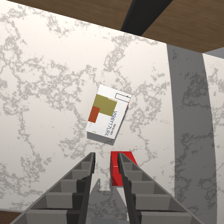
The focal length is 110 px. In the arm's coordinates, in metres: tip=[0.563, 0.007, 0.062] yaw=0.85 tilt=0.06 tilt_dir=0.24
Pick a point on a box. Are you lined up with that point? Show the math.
Box: at (107, 111)
Spot straight below the gripper: (102, 114)
Offset right in the picture ≈ 0.012 m
Offset up in the picture ≈ 0.006 m
Picture right, in the arm's axes = (cos(yaw), sin(yaw)) = (cos(0.85), sin(0.85)) = (0.660, 0.751)
Picture up, in the arm's axes = (-sin(yaw), cos(yaw)) = (-0.751, 0.660)
Move = offset right · picture right + offset up · picture up = 0.012 · (0.660, 0.751) + 0.006 · (-0.751, 0.660) = (0.003, 0.013) m
New position = tip + move = (0.563, 0.007) + (0.003, 0.013) = (0.566, 0.020) m
Distance to move = √(0.003² + 0.013²) = 0.013 m
Lined up (within 0.02 m)? 0.013 < 0.02, so yes
